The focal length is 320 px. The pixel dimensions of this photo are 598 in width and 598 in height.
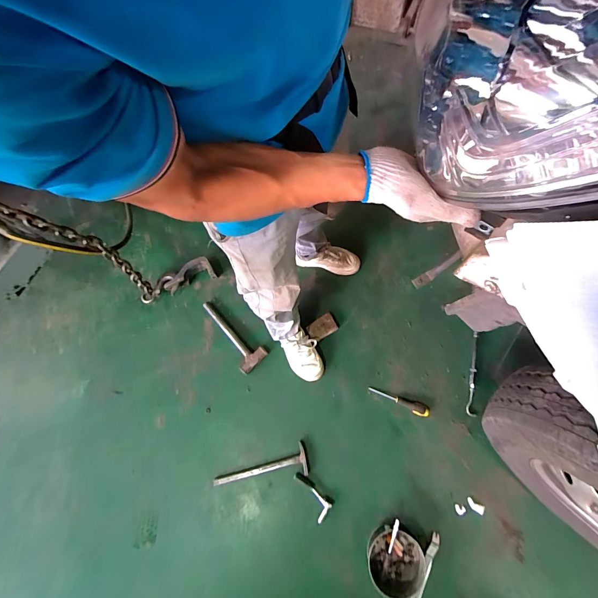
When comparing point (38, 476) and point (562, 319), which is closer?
point (562, 319)

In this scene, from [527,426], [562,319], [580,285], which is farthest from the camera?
[527,426]

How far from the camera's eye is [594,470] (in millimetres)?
540

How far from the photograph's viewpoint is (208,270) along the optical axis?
4.252 ft

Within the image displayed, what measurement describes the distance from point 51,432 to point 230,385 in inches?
24.97

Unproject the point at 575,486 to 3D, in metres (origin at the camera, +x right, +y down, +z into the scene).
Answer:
(0.637, 0.428, 0.731)

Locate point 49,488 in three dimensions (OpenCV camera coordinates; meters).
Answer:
(-0.812, 0.614, 1.153)

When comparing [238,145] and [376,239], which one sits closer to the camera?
[238,145]

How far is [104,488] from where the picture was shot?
1.07 metres

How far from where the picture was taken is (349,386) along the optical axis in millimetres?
1154

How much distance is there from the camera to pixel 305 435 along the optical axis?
1.10 m

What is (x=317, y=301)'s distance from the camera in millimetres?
1242

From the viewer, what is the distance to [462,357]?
1.13 meters

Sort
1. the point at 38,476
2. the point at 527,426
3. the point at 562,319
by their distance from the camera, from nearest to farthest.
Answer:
the point at 562,319 → the point at 527,426 → the point at 38,476

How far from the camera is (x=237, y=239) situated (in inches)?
20.65

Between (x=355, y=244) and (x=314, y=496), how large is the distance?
2.980 feet

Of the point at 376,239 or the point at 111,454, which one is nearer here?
the point at 111,454

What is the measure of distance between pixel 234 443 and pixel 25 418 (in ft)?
2.47

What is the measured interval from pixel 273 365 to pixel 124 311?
638mm

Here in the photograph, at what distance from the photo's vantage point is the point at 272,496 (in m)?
1.07

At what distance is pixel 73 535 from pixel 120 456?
8.42 inches

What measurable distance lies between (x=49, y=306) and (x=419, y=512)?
5.071ft

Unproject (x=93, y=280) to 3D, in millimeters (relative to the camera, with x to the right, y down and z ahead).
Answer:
(-849, -84, 1393)
